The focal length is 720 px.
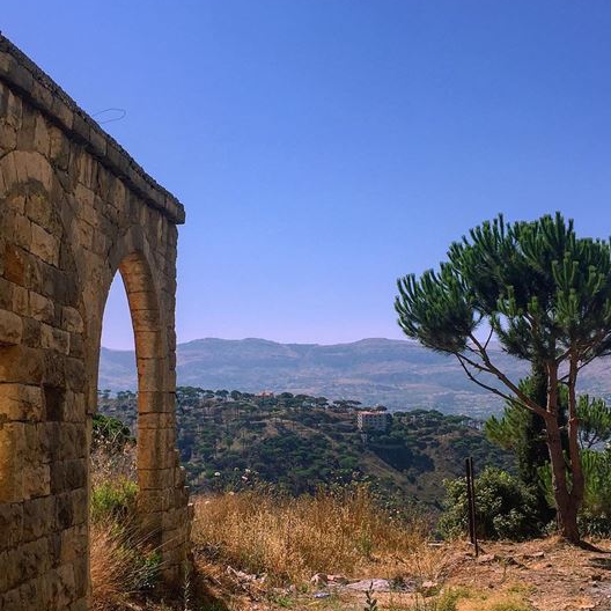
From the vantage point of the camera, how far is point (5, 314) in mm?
4799

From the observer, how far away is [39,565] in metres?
5.00

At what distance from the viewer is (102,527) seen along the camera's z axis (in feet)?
23.5

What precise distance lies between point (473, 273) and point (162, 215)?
637 cm

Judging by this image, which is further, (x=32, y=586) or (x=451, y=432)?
(x=451, y=432)

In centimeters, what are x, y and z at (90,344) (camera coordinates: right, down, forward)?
(-184, 33, 615)

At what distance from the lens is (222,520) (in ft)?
36.4

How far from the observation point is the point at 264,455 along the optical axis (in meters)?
31.5

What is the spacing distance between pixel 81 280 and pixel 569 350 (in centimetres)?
834

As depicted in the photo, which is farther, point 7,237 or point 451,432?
point 451,432

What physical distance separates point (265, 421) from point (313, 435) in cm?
433

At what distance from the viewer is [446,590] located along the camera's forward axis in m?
8.67

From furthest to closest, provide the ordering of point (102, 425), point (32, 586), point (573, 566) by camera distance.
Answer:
point (102, 425) > point (573, 566) > point (32, 586)

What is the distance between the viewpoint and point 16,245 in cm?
504

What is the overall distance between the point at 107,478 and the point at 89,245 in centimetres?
346

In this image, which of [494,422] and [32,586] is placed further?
[494,422]

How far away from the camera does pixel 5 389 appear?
491 centimetres

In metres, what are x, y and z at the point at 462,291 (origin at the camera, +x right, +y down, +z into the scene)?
(2.72, -0.25, 12.59)

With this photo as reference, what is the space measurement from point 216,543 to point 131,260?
4.74 m

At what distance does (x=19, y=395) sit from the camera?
16.2 ft

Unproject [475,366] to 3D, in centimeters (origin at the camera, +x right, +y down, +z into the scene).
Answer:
(289, 104, 1232)

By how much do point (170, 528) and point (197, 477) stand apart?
1821 cm

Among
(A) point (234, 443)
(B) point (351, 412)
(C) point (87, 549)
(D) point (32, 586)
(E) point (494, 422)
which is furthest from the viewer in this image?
(B) point (351, 412)
